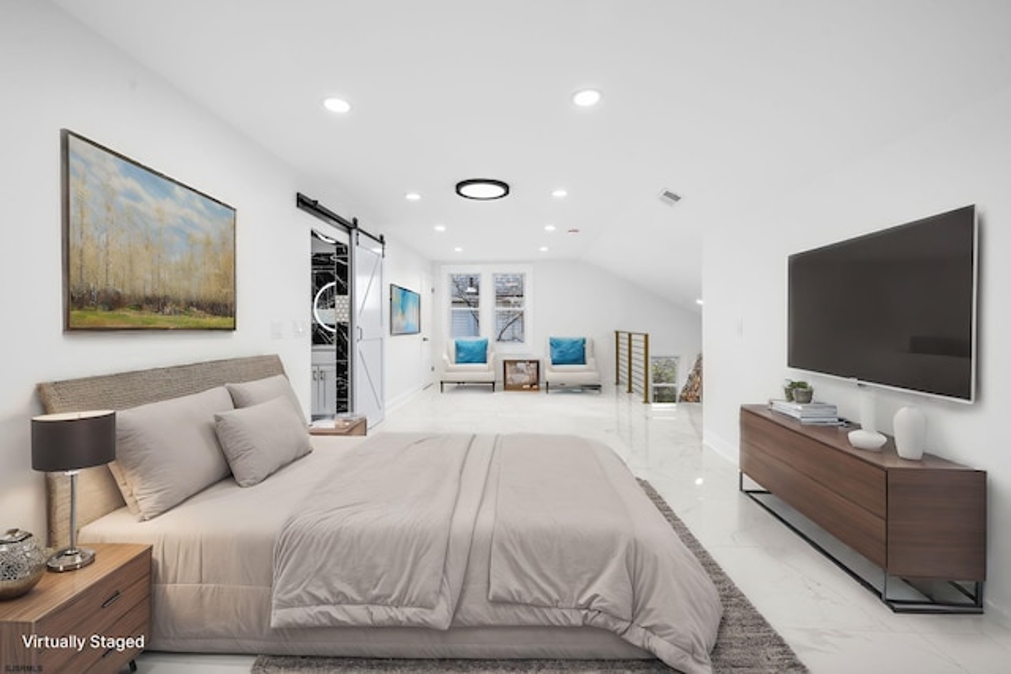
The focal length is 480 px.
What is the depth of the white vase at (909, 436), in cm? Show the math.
Endpoints: (909, 406), (909, 460)
Actual span ≈ 23.9 cm
Span in the image = 460 - 406 = 54 px
Depth = focal length * actual span / span in the image = 480 * 23.9 / 54 = 212.4 cm
